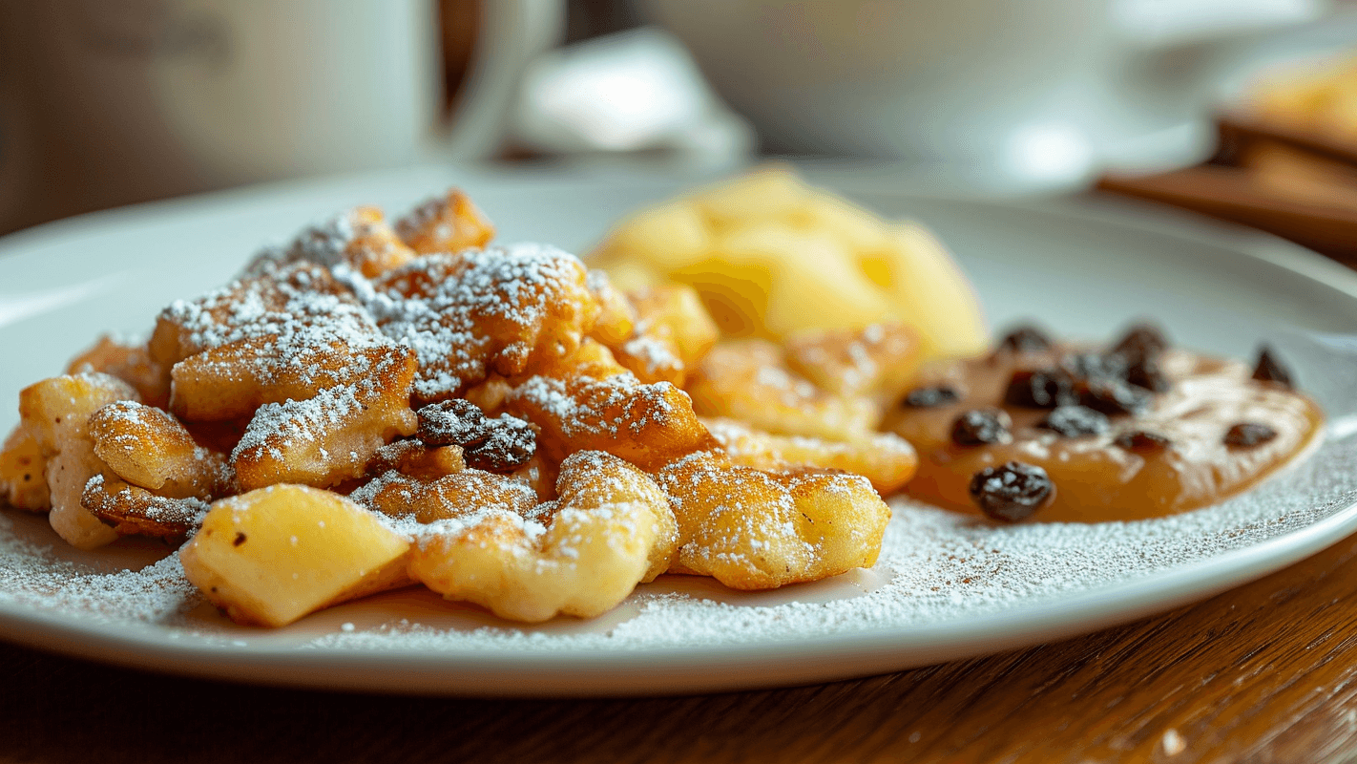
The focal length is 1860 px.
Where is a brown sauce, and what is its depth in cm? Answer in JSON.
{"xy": [1116, 452], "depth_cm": 32.4}
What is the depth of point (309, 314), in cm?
29.8
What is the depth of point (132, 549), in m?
0.287
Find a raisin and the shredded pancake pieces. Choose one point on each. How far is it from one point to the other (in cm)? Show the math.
Raisin: pixel (478, 435), depth ≈ 28.9 cm
Shredded pancake pieces: pixel (455, 429), depth ≈ 28.8 cm
Gap across the image ≈ 0.4 cm
Depth gap = 28.9 − 28.8 = 0.1 cm
Total distance = √(gap across the image² + depth gap²) = √(0.4² + 0.1²) = 0.4 cm
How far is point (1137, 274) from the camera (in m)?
0.447
